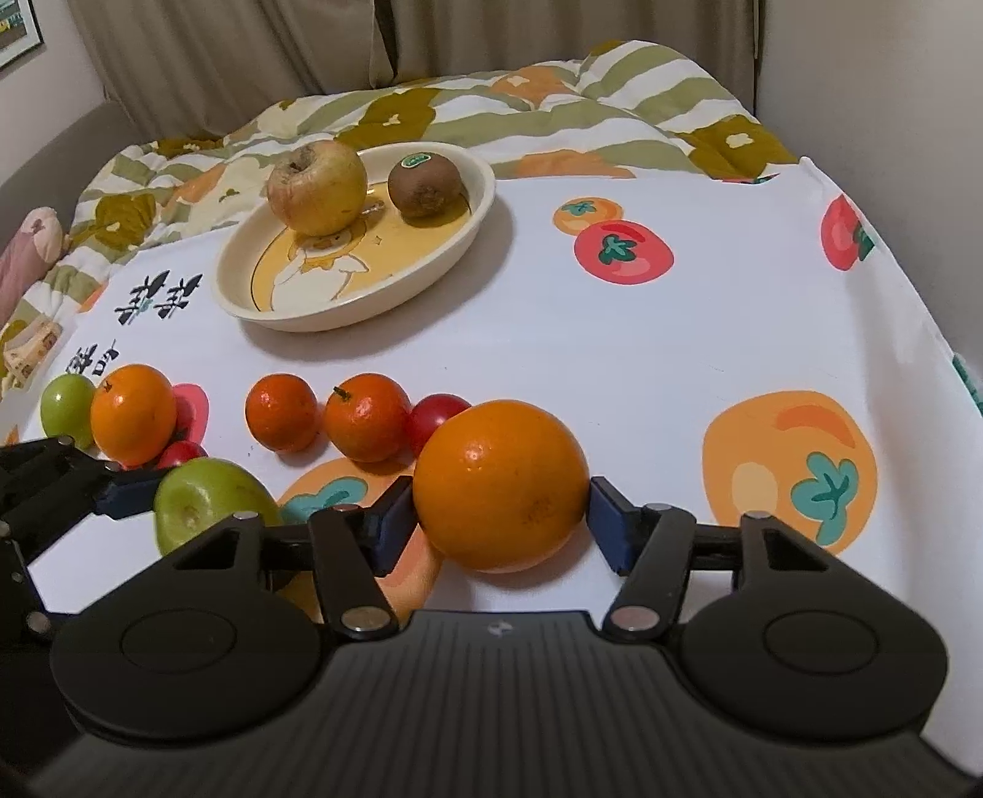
The orange at (499, 477) is roughly 5.0 cm across.
Out of the brown kiwi and the green apple at (203, 491), closest to the camera is the green apple.
Along the camera's viewing axis, the orange at (499, 477) is 11.7 cm out.
From the viewpoint of this photo, the red tomato at (615, 250) is 25.7 cm away.
